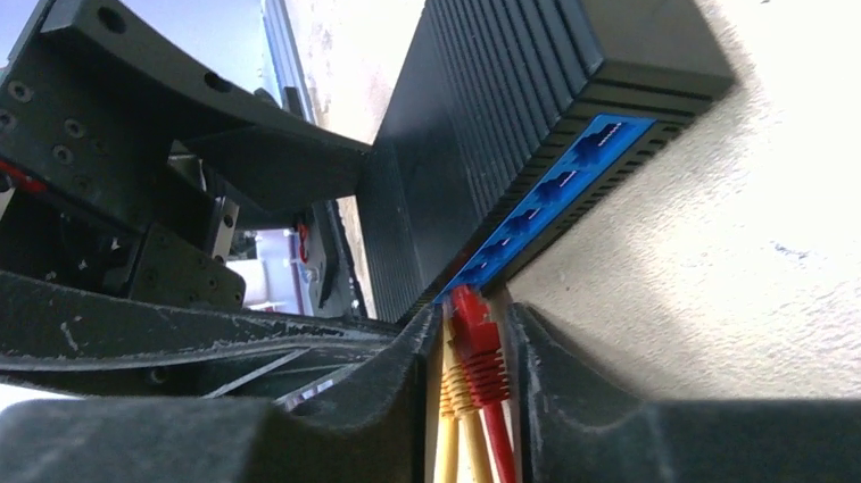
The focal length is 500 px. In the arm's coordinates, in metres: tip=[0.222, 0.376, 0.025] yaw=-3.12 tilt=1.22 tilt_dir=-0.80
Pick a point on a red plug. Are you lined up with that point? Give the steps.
Red plug: pixel (478, 347)
Spot straight below the gripper: (473, 347)
Offset right in the picture ≈ 0.007 m
Offset up in the picture ≈ 0.002 m
Picture right, in the arm's axes = (cos(yaw), sin(yaw)) = (cos(-3.12), sin(-3.12)) = (-1.000, -0.022)
Picture up, in the arm's axes = (-sin(yaw), cos(yaw)) = (0.022, -1.000)
Move = offset right · picture right + offset up · picture up = 0.007 · (-1.000, -0.022) + 0.002 · (0.022, -1.000) = (-0.007, -0.002) m
Goal = tip + move = (0.222, 0.376) + (-0.007, -0.002) = (0.215, 0.374) m
Length of the move = √((-0.007)² + (-0.002)²) = 0.007 m
Lined up (within 0.02 m)? 0.007 < 0.02, so yes
